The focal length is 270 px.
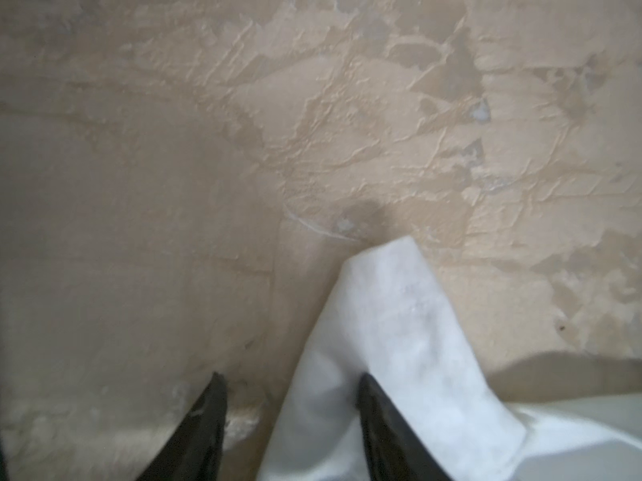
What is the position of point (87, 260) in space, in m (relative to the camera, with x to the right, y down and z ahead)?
(-0.081, 0.007, 0.086)

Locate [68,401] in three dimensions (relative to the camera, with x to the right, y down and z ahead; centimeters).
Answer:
(-8.8, 5.3, 8.6)

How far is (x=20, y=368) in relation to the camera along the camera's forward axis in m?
0.083

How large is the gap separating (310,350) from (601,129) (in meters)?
0.146

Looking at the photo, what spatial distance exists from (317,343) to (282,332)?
0.049 ft

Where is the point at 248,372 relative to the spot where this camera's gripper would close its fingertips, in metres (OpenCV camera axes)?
(-0.016, -0.003, 0.004)

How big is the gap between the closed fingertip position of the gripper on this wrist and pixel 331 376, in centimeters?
1.5

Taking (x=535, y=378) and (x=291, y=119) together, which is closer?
(x=291, y=119)

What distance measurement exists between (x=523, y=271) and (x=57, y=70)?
0.188 meters

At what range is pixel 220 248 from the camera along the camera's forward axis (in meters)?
0.095

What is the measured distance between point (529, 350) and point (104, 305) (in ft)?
0.542

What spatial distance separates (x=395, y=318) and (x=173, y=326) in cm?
7.8

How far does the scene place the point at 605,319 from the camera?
127mm

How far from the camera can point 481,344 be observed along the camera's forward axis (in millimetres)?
117

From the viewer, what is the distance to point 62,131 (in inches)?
3.24

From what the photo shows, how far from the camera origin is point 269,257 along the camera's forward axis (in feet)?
0.322

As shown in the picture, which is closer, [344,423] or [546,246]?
[344,423]

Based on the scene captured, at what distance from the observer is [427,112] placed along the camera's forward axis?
0.108 metres

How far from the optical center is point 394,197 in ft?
0.350

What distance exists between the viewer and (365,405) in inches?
3.41

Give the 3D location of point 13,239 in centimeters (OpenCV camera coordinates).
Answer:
(-10.4, 0.0, 8.1)

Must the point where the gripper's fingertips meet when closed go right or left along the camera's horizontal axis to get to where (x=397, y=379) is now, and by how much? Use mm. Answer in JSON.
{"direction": "right", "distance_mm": 36}

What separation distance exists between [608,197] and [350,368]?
0.128 metres

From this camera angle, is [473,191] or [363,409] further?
[473,191]

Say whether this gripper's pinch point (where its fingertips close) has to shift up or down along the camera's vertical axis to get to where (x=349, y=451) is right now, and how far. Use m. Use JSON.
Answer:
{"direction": "down", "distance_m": 0.019}
